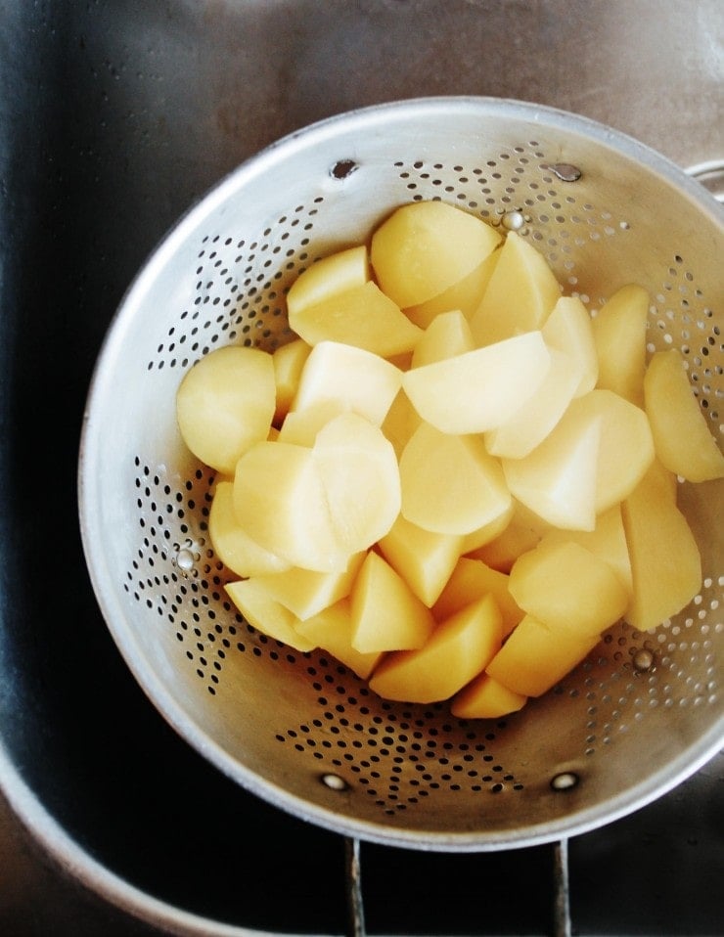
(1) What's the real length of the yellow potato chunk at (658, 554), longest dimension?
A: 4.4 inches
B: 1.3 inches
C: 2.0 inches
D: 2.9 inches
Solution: C: 2.0 inches
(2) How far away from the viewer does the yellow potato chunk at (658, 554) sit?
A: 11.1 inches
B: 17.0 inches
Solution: B: 17.0 inches
